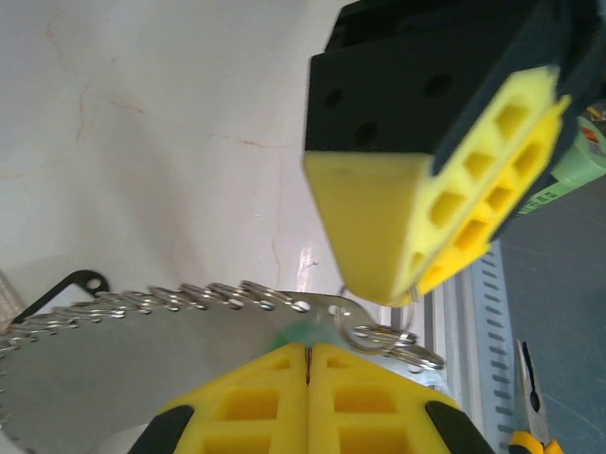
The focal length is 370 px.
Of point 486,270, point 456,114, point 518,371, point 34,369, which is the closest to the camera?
point 456,114

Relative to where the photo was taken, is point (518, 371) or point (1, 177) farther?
point (518, 371)

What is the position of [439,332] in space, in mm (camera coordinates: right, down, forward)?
(101, 79, 275)

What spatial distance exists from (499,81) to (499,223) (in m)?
0.045

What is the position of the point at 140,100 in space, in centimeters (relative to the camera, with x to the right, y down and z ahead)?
(-10.9, -8.4, 24.8)

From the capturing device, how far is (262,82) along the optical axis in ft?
0.994

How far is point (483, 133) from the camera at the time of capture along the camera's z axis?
73mm

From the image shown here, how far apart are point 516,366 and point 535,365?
0.039 m

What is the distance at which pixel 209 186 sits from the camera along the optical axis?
0.798 ft

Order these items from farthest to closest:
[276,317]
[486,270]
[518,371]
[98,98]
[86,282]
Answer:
1. [486,270]
2. [518,371]
3. [98,98]
4. [86,282]
5. [276,317]

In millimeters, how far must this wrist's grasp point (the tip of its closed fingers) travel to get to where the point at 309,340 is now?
6

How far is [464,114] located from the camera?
65mm

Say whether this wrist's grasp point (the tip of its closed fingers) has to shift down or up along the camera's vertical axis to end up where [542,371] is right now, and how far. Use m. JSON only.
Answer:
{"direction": "down", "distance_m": 0.083}

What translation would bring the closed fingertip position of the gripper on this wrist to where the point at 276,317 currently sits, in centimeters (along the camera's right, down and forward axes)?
(-0.9, -1.1, 0.3)

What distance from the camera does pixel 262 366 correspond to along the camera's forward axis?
0.079 metres

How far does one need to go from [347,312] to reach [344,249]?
1.6 centimetres

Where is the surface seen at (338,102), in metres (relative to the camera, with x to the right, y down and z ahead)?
(0.008, -0.029, 0.087)

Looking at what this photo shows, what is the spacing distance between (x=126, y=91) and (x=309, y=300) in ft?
0.727

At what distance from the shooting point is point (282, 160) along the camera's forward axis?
0.912 ft

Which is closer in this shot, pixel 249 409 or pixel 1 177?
pixel 249 409

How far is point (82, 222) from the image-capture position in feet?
0.660

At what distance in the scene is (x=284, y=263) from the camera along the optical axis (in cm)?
24.3

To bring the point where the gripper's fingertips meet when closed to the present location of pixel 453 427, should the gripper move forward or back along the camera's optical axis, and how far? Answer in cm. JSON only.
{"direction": "back", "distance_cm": 3.6}

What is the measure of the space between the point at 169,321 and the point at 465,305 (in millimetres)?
258

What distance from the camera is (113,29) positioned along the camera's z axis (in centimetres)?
26.2

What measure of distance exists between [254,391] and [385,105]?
2.48 inches
